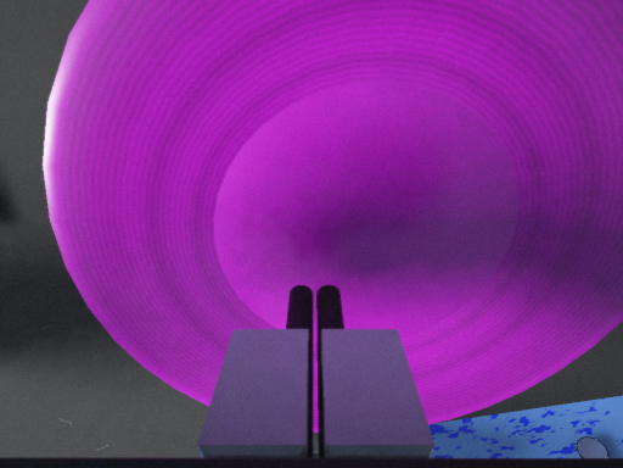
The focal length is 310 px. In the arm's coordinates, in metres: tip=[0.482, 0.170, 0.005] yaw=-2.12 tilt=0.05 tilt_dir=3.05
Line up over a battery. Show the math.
Battery: at (591, 449)
Going straight down, the gripper lands at: (313, 271)
Offset right in the image ~ 0.159 m
Offset up in the image ~ -0.128 m
Image right, in the arm's axes = (cos(yaw), sin(yaw)) = (cos(-2.12), sin(-2.12)) = (-0.522, -0.853)
Image up, in the arm's axes = (-sin(yaw), cos(yaw)) = (0.853, -0.522)
Move = offset right * image right + offset up * image up = 0.159 * (-0.522, -0.853) + (-0.128) * (0.853, -0.522) = (-0.192, -0.069) m
Goal = tip + move = (0.482, 0.170) + (-0.192, -0.069) = (0.290, 0.101) m
Length of the move = sqrt((-0.192)**2 + (-0.069)**2) = 0.204 m
Already lined up (within 0.02 m)? 0.204 >= 0.02, so no
